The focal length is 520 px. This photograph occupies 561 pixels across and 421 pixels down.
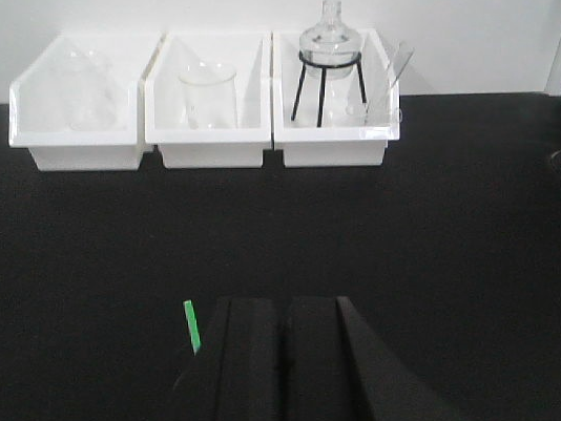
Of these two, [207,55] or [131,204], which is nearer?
[131,204]

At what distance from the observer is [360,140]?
2.093 feet

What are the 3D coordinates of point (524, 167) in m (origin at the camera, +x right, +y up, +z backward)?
(0.318, 0.056, -0.680)

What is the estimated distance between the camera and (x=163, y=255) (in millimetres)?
554

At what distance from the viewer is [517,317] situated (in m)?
0.485

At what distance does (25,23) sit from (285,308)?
0.602 metres

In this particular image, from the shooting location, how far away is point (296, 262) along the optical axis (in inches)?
21.36

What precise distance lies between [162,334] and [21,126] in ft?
1.118

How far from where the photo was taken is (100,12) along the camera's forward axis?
76.4 centimetres

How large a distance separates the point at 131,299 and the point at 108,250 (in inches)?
3.21

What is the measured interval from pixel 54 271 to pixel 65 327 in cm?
8.1

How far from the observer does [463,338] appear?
18.37 inches

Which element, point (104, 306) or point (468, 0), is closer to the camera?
point (104, 306)

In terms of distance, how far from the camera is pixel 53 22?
2.538 feet

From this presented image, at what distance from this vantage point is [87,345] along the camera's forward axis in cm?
46.4

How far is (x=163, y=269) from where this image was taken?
53.8 cm

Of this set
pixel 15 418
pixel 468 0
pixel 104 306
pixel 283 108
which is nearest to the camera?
pixel 15 418

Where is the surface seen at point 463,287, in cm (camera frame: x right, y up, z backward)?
(18.0, -7.5, -51.5)

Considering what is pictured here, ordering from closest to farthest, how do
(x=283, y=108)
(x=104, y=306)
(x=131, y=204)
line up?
(x=104, y=306) < (x=131, y=204) < (x=283, y=108)

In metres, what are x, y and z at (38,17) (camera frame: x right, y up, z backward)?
(-0.357, 0.286, -0.769)

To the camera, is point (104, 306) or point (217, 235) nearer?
point (104, 306)

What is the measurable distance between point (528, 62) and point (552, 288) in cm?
45.5

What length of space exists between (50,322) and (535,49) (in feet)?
2.536
